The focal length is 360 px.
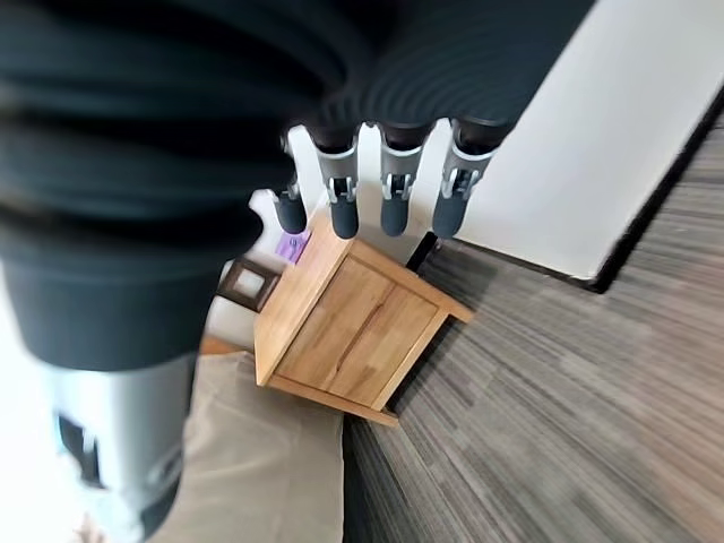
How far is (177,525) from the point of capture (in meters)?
0.556

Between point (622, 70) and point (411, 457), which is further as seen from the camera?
point (411, 457)

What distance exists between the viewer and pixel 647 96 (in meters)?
0.584

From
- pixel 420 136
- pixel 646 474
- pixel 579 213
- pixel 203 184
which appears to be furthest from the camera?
pixel 579 213

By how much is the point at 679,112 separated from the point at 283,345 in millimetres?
863

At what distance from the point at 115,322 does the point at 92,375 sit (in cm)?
1.4

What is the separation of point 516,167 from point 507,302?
1.306ft

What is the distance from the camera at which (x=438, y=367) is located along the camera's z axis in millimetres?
945

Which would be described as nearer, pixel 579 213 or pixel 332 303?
pixel 579 213

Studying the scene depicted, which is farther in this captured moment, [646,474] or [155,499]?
[646,474]

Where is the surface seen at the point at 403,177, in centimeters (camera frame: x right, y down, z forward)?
(2.6, -5.0, 16.1)

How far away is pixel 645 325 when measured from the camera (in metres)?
0.613

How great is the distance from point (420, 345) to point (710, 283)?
1.783ft

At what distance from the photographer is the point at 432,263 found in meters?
1.161

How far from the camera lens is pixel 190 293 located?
72 millimetres

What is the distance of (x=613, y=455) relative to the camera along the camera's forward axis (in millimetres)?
568

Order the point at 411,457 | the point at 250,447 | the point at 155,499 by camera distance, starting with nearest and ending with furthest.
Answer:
the point at 155,499 → the point at 250,447 → the point at 411,457

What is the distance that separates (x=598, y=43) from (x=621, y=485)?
66.2cm

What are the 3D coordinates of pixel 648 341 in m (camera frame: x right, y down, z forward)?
(0.508, 0.089, 0.599)

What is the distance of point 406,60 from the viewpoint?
0.070 m

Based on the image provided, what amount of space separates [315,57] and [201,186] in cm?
2.9

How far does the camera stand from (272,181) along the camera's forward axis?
0.071 m

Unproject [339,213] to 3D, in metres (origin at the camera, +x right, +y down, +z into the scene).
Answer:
(-0.003, -0.038, 0.180)
